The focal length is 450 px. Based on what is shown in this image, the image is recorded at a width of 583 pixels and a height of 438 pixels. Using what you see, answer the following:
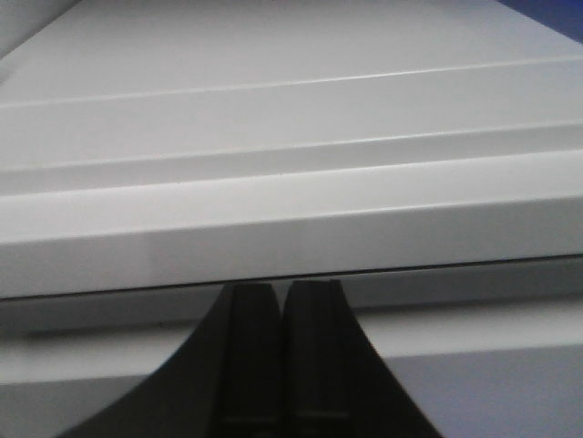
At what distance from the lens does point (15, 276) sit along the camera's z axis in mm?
145

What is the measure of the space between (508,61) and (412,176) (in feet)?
0.404

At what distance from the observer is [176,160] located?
0.568ft

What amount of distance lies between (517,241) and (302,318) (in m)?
0.093

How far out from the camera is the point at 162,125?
0.646ft

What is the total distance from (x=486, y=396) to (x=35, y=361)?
0.587 ft

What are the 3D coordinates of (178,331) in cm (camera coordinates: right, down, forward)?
(-4.0, 5.1, 17.5)

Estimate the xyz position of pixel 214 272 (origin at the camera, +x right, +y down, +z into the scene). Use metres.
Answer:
(-0.022, 0.025, 0.151)

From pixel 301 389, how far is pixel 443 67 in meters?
0.206

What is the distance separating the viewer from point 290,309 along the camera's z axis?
9.7 cm

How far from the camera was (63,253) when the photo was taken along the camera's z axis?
0.145m

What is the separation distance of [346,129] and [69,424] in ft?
0.564

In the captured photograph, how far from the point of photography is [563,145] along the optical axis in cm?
16.4

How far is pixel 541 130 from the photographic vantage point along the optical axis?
174mm

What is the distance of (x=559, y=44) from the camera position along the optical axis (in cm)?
25.1

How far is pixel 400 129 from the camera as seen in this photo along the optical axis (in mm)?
182

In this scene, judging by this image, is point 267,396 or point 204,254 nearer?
point 267,396

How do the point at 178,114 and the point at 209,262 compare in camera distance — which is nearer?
the point at 209,262

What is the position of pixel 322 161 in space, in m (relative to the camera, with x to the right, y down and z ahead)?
(0.015, -0.014, 0.169)

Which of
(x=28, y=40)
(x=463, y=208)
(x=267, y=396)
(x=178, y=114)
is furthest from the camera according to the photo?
(x=28, y=40)

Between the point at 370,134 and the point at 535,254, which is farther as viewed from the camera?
the point at 370,134

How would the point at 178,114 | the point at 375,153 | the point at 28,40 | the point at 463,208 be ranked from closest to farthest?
the point at 463,208
the point at 375,153
the point at 178,114
the point at 28,40

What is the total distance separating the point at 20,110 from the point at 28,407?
0.411ft
